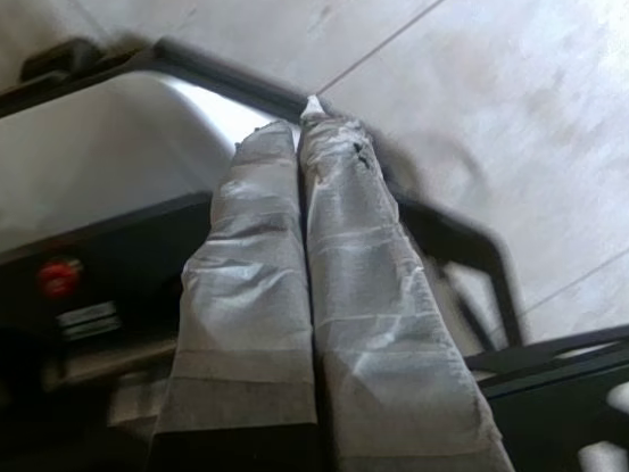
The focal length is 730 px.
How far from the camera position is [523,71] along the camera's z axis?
0.70 m

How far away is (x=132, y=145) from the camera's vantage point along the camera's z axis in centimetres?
45.8

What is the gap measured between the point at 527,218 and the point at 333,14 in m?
0.29

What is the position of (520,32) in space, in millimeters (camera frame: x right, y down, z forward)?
(187, -188, 683)

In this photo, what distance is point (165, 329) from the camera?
21.12 inches

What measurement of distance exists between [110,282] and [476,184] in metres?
0.40

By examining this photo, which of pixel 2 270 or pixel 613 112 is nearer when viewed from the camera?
pixel 2 270

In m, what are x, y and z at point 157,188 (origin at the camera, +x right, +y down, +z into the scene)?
(-0.104, -0.031, 0.473)

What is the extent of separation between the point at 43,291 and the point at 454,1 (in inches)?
17.14

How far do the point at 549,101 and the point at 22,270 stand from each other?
50.2cm

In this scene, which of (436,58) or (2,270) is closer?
(2,270)

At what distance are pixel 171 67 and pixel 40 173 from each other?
0.366 ft

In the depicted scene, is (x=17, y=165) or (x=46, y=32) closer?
(x=17, y=165)

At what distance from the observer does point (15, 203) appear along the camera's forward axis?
0.47 m

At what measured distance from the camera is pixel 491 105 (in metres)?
0.71

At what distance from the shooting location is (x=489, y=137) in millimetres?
728

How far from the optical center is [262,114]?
471 millimetres

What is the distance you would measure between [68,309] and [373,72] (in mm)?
356

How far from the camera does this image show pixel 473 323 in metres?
0.57

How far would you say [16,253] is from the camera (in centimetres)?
49.3

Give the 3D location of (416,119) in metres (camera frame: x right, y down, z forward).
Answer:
(0.097, -0.113, 0.716)
